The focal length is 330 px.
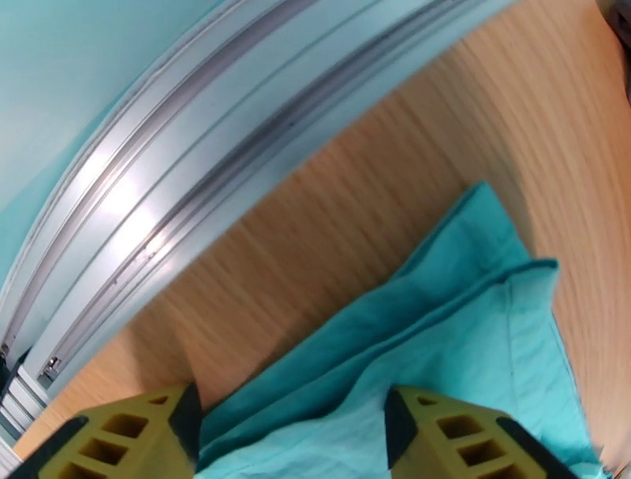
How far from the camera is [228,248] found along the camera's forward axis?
7.8 cm

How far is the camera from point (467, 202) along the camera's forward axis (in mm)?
74

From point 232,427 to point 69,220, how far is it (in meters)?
0.112

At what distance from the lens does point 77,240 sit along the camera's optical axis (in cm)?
12.6

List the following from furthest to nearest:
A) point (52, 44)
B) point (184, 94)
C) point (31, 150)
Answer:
point (184, 94) → point (31, 150) → point (52, 44)

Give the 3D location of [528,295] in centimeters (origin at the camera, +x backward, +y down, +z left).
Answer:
(-7.8, 1.6, -6.9)

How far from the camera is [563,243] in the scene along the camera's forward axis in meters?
0.080

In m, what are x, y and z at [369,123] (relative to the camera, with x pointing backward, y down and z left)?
(-0.071, -0.027, -0.017)

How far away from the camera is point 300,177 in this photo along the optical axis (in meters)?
0.074

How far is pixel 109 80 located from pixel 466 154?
0.387ft

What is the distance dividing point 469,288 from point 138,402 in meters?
0.093

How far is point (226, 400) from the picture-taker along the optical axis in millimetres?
89

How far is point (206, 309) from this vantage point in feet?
0.270

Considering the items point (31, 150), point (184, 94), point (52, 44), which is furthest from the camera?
point (184, 94)

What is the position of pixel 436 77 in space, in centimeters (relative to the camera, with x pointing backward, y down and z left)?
(-6.8, -4.0, -3.4)

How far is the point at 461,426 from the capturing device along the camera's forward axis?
65 millimetres

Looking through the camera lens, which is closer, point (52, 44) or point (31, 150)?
point (52, 44)

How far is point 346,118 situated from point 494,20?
0.056 metres

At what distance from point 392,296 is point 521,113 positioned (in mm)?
63

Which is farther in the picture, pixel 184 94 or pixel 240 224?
pixel 184 94

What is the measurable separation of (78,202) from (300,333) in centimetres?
11.2

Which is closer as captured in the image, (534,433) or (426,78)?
(426,78)

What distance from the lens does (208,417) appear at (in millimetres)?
92
